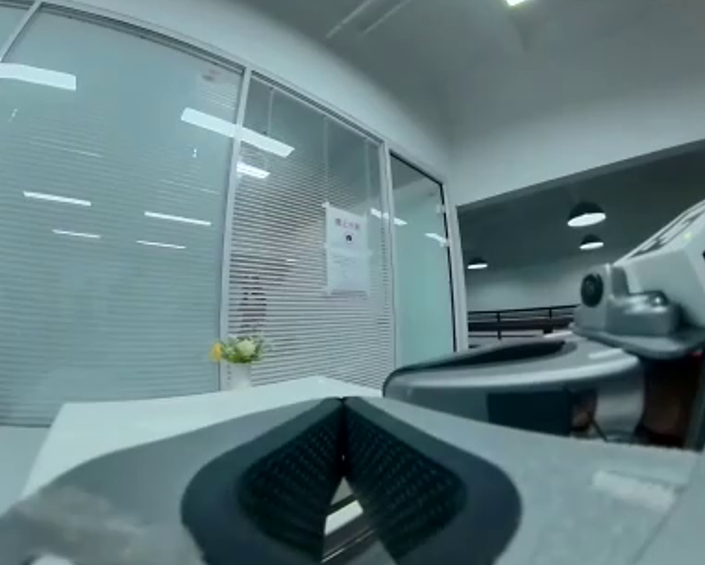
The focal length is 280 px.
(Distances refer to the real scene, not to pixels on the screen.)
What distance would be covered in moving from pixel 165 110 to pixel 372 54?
1786mm

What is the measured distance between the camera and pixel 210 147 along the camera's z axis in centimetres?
100.5

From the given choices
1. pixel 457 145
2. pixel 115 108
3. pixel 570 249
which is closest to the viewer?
pixel 115 108

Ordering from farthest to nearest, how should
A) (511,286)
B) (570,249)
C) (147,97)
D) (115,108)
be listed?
(511,286) → (570,249) → (147,97) → (115,108)

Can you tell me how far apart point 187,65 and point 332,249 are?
1144mm

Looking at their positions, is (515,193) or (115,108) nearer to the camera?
(115,108)

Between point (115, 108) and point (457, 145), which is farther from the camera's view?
point (457, 145)

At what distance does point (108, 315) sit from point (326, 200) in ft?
3.675

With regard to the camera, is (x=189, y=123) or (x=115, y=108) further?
(x=189, y=123)

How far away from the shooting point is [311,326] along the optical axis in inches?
52.26

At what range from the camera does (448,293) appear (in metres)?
2.356

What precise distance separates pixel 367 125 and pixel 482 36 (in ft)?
5.367

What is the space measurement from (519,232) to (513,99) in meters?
2.209

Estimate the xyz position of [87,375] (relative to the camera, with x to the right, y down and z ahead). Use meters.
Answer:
(-0.861, 0.333, 0.687)

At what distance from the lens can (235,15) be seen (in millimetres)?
1061

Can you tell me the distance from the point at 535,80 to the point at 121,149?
320.5 cm

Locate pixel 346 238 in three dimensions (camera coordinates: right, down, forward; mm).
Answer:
(-29, -244, 1522)

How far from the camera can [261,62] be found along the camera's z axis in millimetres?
1179

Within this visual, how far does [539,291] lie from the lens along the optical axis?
11.769 ft

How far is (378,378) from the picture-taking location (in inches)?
64.39

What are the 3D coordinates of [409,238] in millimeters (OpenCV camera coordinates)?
(420, -319, 2000)

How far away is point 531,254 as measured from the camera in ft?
12.180

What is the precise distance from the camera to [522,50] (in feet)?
6.448
